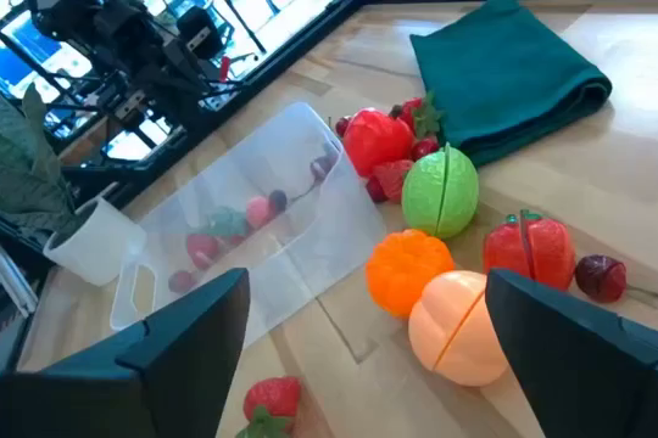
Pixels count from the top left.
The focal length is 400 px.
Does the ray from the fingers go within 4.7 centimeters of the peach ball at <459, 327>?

No

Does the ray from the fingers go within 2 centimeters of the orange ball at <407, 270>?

No

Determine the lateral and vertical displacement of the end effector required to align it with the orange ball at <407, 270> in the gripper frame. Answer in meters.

0.026 meters to the right; 0.050 meters down

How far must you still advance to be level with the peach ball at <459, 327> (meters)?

0.048 meters

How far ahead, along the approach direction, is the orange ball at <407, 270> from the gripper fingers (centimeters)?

10.2 centimeters

